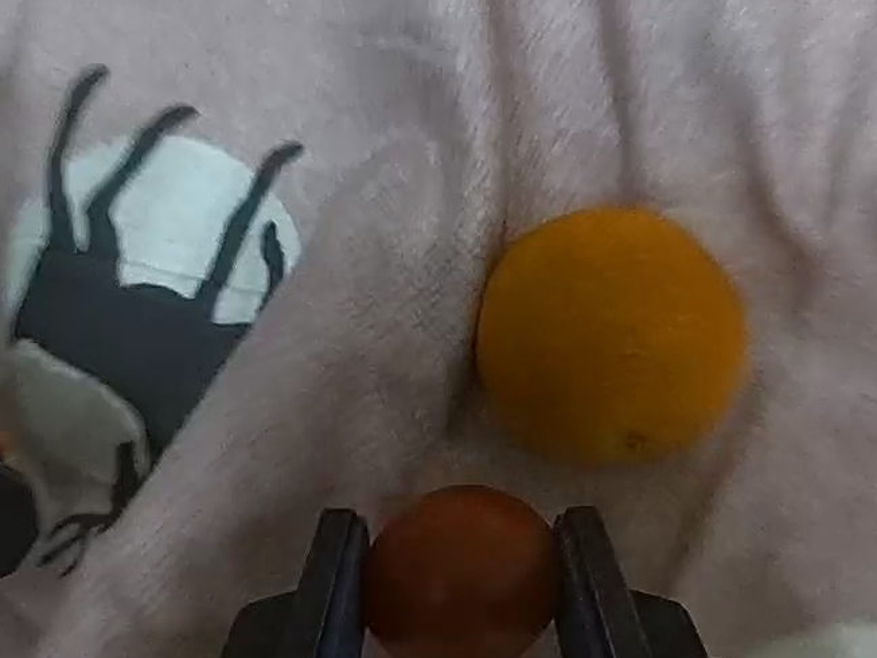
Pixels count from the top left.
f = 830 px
open gripper how much for the large orange located at x=609, y=322? No need to be exact.
=> ~0.04 meters
What is the distance between the camera and the large orange located at x=609, y=322? No need to be exact.
=> ~0.12 meters
